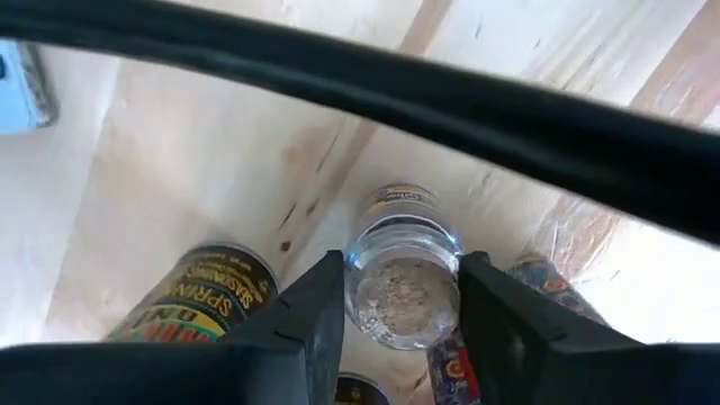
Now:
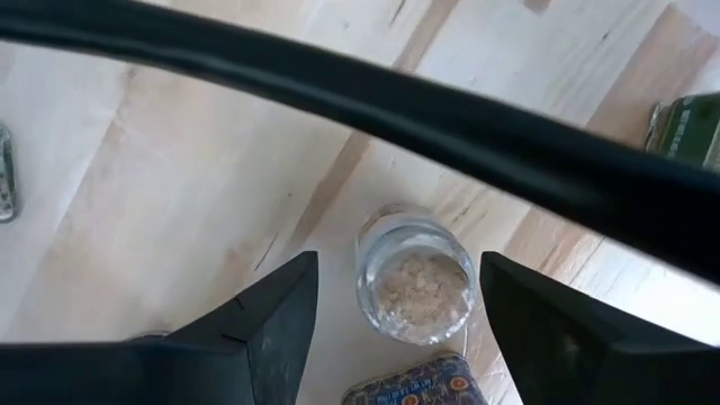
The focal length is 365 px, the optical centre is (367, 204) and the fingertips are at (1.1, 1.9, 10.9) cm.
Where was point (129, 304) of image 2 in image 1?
[185, 215]
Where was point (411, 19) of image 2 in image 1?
out of view
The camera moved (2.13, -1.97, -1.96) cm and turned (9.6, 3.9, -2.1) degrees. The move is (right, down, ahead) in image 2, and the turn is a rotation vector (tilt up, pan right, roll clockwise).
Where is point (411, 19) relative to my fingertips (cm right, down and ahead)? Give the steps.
Same point in image 1: out of view, so can't triangulate
Estimated depth ≈ 15.2 cm
Right of the camera = (x - centre x) · depth / focal length = (411 - 367) · 15.2 / 365 = 1.8 cm
Down from the camera = (y - centre y) · depth / focal length = (19 - 204) · 15.2 / 365 = -7.7 cm
Offset = (right, down, depth) - fingertips = (1.8, -7.7, 15.2) - (1.1, 1.9, 10.9) = (0.7, -9.6, 4.3) cm
Between the fingers? no
